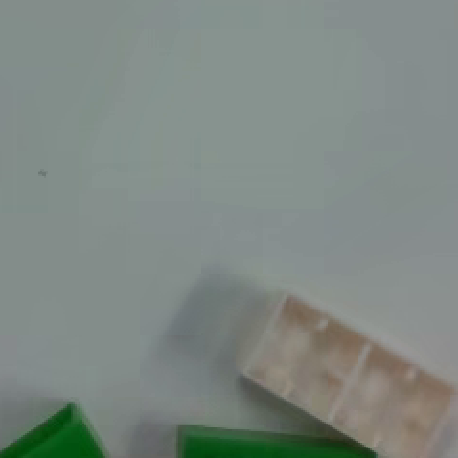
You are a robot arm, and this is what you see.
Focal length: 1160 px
> What width must the gripper clear to close on the pale block? Report lengths in inches. Format: JSON
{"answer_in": 0.6}
> length the pale block please
Report lengths in inches. Format: JSON
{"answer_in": 1.2}
> How far into the scene is the pale block, counting from the camera? Report lengths in inches. Format: JSON
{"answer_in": 7.4}
